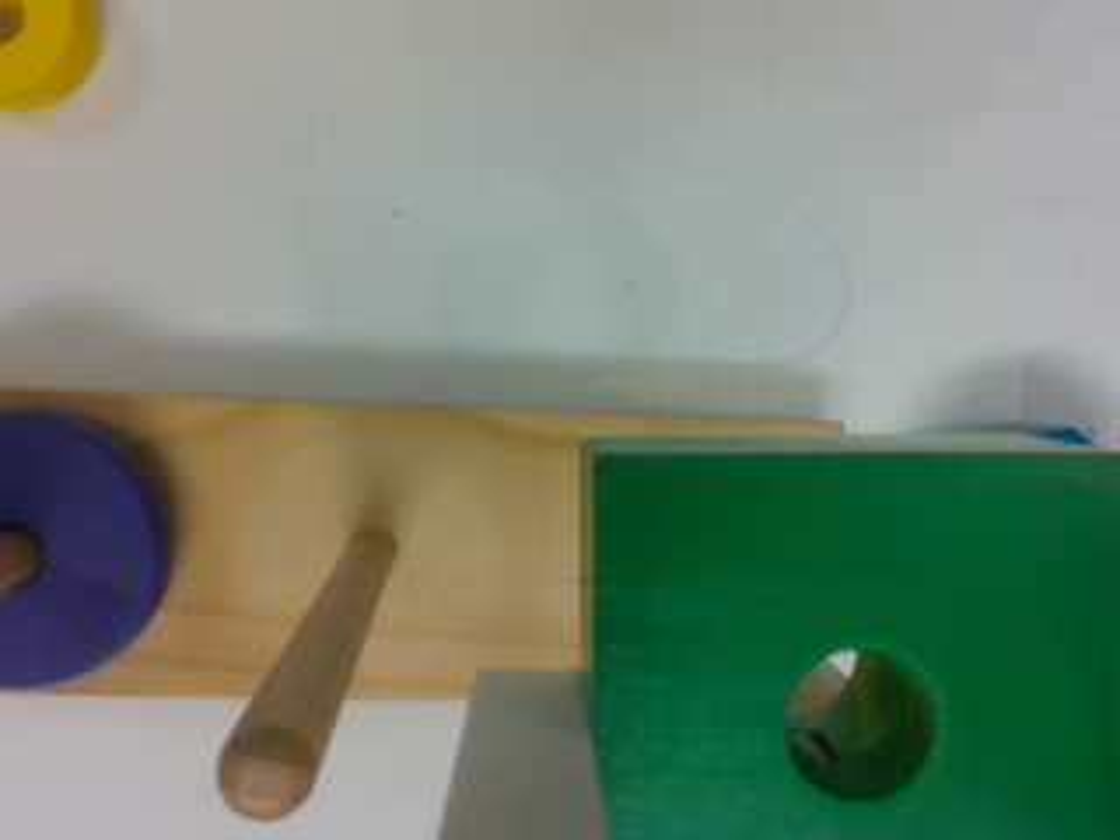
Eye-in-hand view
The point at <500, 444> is 2.0 cm above the tabletop.
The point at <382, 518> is 1.9 cm above the tabletop.
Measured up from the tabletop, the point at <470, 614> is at 1.9 cm.
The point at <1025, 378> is 0.0 cm above the tabletop.
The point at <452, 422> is 2.0 cm above the tabletop.
